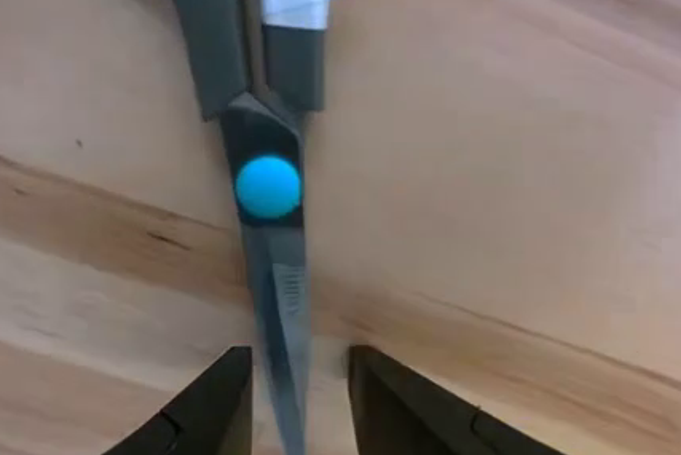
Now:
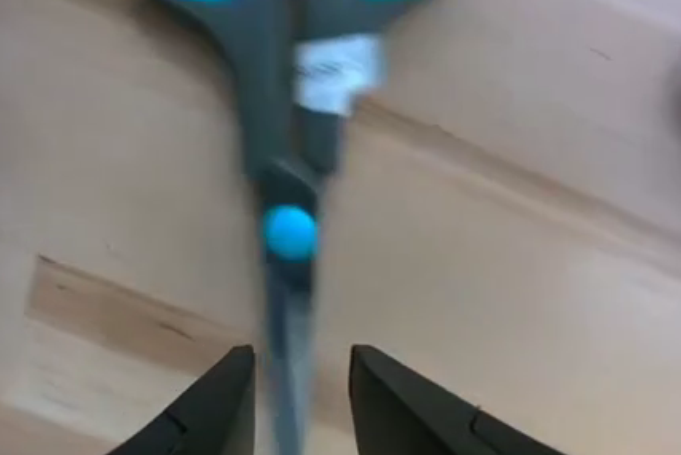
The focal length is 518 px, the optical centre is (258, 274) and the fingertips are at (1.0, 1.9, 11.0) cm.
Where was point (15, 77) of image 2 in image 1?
out of view
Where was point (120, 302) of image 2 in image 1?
[94, 208]
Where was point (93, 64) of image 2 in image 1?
out of view
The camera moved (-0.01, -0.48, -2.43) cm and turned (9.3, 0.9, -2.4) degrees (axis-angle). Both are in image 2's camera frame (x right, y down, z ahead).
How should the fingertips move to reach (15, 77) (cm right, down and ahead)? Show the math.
Same point in image 1: out of view, so can't triangulate
Estimated depth ≈ 11.3 cm
Right of the camera = (x − centre x) × depth / focal length = (15 − 258) × 11.3 / 518 = -5.3 cm
Down from the camera = (y − centre y) × depth / focal length = (77 − 274) × 11.3 / 518 = -4.3 cm
Offset = (right, down, depth) − fingertips = (-5.3, -4.3, 11.3) − (1.0, 1.9, 11.0) = (-6.3, -6.2, 0.3) cm
Between the fingers? no
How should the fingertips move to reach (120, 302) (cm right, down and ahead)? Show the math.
Same point in image 1: (94, 208)
Lens distortion: small
Corrected for the turn = (94, 208) rotated by (-9.3, -0.9, 2.4) degrees = (88, 285)
Shift in x = 88 − 120 = -32 px
Pixels from centre = 88 − 258 = -170 px
Depth = (focal length × move right − pixels from centre × move ahead) / shift = (518 × (-0.01) − (-170) × (-2.43)) / (-32) = (-5.18 − 413.1) / (-32) = -418.28 / (-32) = 13.1 cm
Right of the camera = (x − centre x) × depth / focal length = (120 − 258) × 13.1 / 518 = -3.5 cm
Down from the camera = (y − centre y) × depth / focal length = (302 − 274) × 13.1 / 518 = 0.7 cm
Offset = (right, down, depth) − fingertips = (-3.5, 0.7, 13.1) − (1.0, 1.9, 11.0) = (-4.5, -1.2, 2.1) cm
Between the fingers? no
